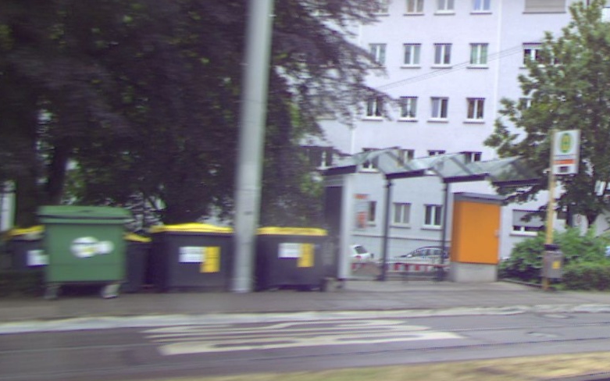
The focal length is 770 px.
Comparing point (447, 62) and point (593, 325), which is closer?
point (593, 325)

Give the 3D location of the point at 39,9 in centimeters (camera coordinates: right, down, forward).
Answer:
(-451, -300, 1442)

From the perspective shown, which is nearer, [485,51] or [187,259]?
[187,259]

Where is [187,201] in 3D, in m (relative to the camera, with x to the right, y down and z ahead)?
(-2.46, 0.25, 17.42)

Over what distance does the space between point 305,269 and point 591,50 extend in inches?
555

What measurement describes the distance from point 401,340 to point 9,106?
9.37m

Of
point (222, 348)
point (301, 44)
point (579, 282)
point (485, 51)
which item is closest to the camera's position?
point (222, 348)

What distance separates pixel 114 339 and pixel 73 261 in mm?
2924

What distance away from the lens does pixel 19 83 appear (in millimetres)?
14129

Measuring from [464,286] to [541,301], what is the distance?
2.05 m

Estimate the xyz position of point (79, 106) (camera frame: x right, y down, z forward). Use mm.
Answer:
(-3754, -1363, 13995)

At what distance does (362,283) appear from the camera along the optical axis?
15680 mm

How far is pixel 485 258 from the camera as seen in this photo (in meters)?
17.7

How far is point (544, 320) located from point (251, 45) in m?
7.16

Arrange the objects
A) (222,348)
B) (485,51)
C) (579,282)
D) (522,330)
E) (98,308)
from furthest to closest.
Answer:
(485,51), (579,282), (98,308), (522,330), (222,348)

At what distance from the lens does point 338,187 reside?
15627 millimetres

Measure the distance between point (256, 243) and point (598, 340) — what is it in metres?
6.97

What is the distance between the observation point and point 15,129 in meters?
15.5

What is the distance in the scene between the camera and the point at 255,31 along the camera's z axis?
48.5ft

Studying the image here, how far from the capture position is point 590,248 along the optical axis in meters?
19.1

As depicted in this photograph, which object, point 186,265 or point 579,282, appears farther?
point 579,282

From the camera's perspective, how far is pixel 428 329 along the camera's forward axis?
10747 mm

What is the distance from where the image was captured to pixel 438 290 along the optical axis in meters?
15.1
